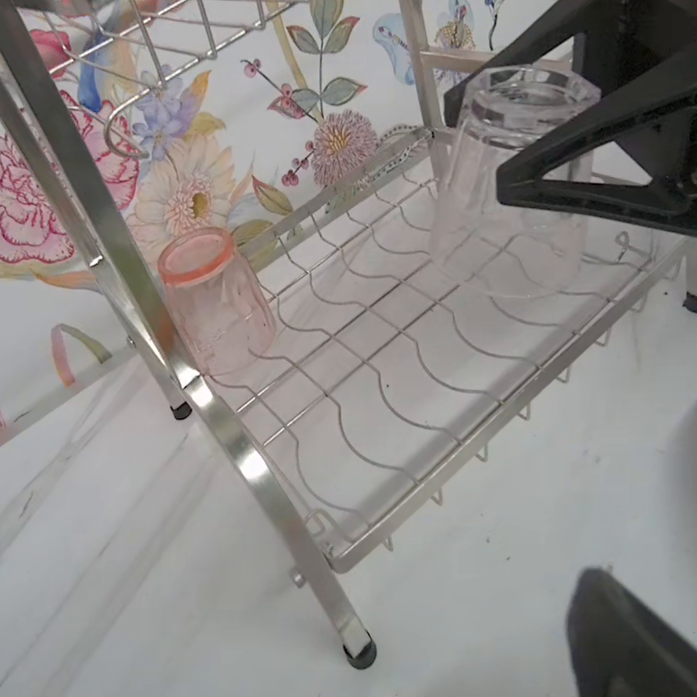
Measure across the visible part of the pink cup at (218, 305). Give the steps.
Real size ≈ 10.1 cm
Edges: (182, 233), (249, 366)
Apparent size = √((249 - 182)² + (366 - 233)²) = 149 px
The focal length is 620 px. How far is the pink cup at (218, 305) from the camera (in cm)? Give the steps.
Distance from the camera = focal length × real size / apparent size = 620 × 10.1 / 149 = 42.0 cm
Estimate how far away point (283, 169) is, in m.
0.668
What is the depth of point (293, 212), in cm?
68.3
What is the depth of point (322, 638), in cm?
33.7
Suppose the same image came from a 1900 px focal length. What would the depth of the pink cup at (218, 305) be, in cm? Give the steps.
Distance from the camera = focal length × real size / apparent size = 1900 × 10.1 / 149 = 128.8 cm
